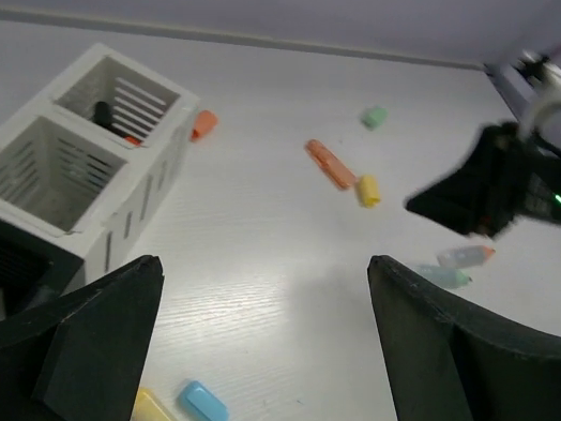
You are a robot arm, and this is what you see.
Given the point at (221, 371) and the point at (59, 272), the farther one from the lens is the point at (221, 371).
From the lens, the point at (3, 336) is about 3.0 in away.
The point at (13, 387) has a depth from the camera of 2.7 in.
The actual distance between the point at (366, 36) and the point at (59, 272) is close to 27.3 in.
